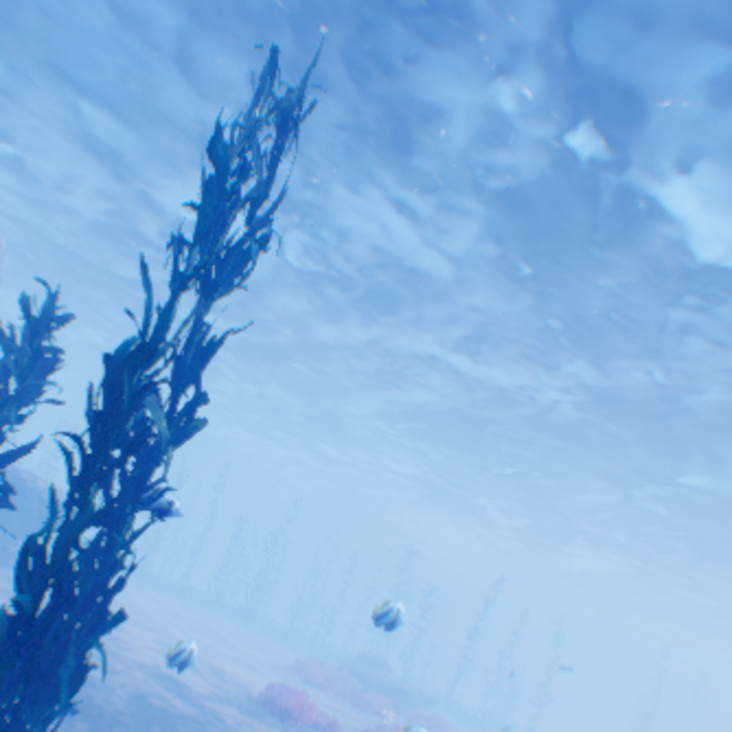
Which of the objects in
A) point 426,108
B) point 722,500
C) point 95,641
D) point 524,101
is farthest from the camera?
point 722,500

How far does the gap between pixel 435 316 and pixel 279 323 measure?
26.4 ft

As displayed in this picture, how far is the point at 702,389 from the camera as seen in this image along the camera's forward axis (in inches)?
866

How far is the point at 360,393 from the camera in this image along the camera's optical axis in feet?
112

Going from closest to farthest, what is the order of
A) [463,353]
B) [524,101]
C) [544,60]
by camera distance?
[544,60], [524,101], [463,353]

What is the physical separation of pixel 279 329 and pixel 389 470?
20192mm

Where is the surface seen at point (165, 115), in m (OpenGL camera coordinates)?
(-5.25, 6.28, -18.43)

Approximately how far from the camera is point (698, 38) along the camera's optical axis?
12138 millimetres

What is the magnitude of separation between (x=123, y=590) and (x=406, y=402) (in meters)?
15.2

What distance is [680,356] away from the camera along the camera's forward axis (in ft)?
68.0

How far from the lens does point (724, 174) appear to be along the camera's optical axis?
14.4 meters

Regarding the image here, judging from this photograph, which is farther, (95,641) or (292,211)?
(292,211)

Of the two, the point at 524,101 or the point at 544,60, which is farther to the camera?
the point at 524,101

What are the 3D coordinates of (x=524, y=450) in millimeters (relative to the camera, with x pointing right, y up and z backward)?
(6918, -4062, -33050)

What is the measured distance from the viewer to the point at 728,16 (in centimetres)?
1169

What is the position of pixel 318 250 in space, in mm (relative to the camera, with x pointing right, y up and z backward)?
(-1620, 3374, -22324)

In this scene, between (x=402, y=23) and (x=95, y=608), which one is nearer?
(x=95, y=608)

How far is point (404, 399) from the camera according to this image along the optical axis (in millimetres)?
32634

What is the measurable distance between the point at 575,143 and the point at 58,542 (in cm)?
1260

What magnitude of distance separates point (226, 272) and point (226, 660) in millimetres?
17693

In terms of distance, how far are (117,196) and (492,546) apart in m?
46.5

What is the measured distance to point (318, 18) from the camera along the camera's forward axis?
14021mm

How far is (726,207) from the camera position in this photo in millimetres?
15112
